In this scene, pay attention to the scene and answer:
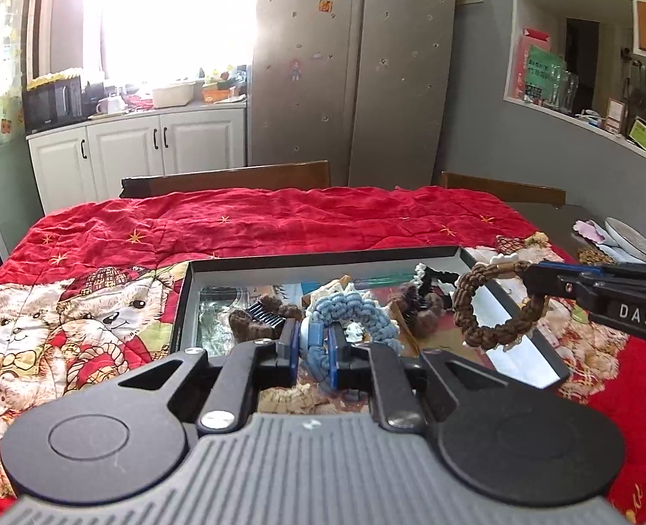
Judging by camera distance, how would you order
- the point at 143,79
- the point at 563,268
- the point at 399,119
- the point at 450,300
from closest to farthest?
the point at 563,268
the point at 450,300
the point at 399,119
the point at 143,79

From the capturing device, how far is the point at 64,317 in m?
0.259

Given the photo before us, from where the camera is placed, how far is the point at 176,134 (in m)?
1.441

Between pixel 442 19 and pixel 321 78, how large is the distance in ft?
2.224

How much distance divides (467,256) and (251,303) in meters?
0.255

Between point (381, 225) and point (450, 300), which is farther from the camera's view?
point (381, 225)

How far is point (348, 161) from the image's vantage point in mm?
1397

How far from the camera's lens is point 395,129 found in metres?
1.354

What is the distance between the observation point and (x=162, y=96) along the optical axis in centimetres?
137.7

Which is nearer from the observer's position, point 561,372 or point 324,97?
point 561,372

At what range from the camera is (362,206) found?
20.45 inches

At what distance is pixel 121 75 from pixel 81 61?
324mm

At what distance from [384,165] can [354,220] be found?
1049mm

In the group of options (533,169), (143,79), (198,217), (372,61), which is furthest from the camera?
(143,79)

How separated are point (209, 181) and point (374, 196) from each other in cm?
35.2

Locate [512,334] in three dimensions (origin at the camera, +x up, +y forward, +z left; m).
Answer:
(-0.050, 0.184, -0.128)

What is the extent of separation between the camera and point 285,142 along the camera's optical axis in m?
1.282

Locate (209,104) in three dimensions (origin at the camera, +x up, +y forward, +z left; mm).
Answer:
(830, 1457, 597)

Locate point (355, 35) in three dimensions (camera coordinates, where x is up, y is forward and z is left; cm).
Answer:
(93.6, 107.7, -14.4)

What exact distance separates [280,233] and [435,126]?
51.10 inches

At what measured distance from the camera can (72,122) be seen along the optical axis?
1213mm

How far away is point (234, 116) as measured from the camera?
147.2cm

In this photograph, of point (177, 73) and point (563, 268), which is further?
point (177, 73)
